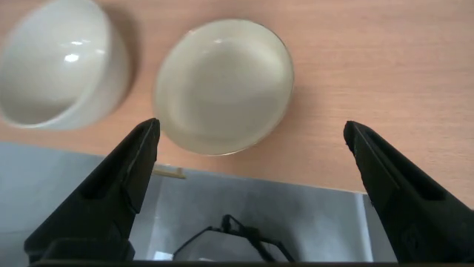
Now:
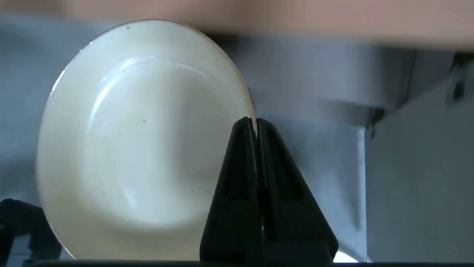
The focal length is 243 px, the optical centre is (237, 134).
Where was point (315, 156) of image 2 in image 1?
[318, 220]
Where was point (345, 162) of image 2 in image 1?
[350, 226]
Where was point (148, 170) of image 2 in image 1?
out of view
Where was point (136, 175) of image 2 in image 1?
out of view
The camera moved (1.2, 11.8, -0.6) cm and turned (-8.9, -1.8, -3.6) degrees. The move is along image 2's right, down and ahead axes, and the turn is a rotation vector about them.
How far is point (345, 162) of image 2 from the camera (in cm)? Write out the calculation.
Same point in image 1: (350, 226)
Lens distortion: small
Corrected for the turn = (350, 226) rotated by (8.9, 1.8, 3.6) degrees = (349, 193)
Shift in y = 193 - 162 = 31 px
Pixels from centre = 193 - 134 = 59 px
Depth = (focal length × move down - pixels from centre × move ahead) / shift = (243 × 11.8 - 59 × (-0.6)) / 31 = (2867.4 - (-35.4)) / 31 = 2902.8 / 31 = 93.6 cm
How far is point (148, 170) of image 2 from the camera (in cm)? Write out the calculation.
Same point in image 1: out of view, so can't triangulate
Depth ≈ 16.9 cm
